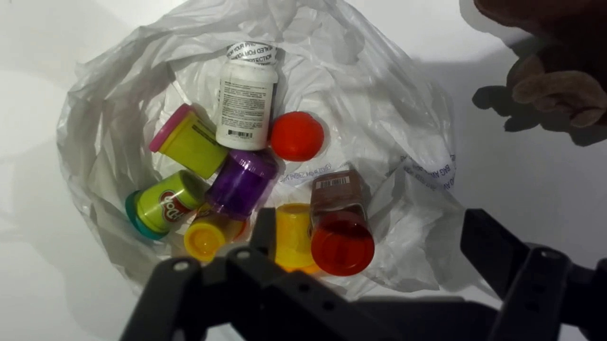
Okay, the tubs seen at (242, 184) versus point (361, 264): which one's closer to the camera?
Point (361, 264).

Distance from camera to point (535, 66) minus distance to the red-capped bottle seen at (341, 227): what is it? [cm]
4.4 centimeters.

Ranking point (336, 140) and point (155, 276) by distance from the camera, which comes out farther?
Point (336, 140).

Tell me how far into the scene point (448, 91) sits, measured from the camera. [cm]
30.4 centimeters.

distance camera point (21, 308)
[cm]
42.0 centimeters.

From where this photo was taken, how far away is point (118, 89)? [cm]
27.0 centimeters.

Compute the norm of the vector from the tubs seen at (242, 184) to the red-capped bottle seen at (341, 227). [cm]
9.9 centimeters.

